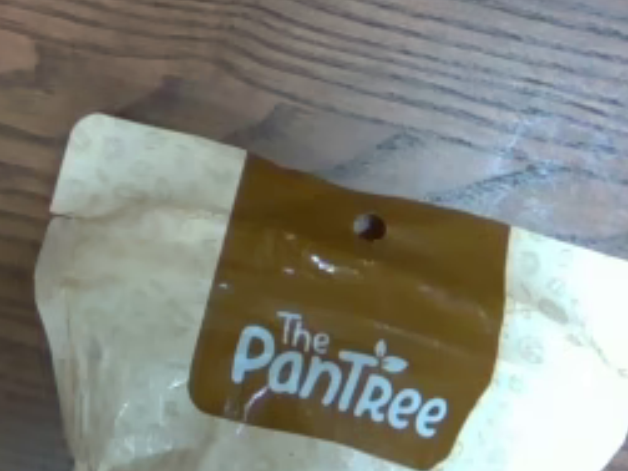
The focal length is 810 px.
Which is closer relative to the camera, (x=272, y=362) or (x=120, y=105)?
(x=272, y=362)

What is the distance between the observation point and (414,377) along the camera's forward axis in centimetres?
19.2

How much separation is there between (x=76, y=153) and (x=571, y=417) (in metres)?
0.139

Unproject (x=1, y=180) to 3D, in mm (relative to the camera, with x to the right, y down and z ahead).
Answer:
(-86, -16, 214)

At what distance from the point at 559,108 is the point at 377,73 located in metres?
0.046

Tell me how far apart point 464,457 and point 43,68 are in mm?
148

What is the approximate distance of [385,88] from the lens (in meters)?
0.219

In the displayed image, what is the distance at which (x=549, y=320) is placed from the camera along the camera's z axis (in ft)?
0.691

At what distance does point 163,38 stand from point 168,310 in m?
0.076

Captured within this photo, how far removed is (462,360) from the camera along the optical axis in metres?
0.197

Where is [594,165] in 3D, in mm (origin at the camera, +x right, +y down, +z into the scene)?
(69, -17, 223)

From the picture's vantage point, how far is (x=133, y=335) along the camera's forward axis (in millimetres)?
181

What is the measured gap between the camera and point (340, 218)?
0.666 ft

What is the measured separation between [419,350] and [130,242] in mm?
72

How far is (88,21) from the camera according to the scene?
21.3 centimetres

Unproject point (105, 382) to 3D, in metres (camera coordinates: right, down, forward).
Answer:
(-0.048, 0.034, 0.181)

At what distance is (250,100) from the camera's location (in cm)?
21.7

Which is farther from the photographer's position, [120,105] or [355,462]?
[120,105]

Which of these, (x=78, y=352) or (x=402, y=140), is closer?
(x=78, y=352)

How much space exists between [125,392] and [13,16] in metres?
0.108

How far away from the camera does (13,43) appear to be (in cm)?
21.2
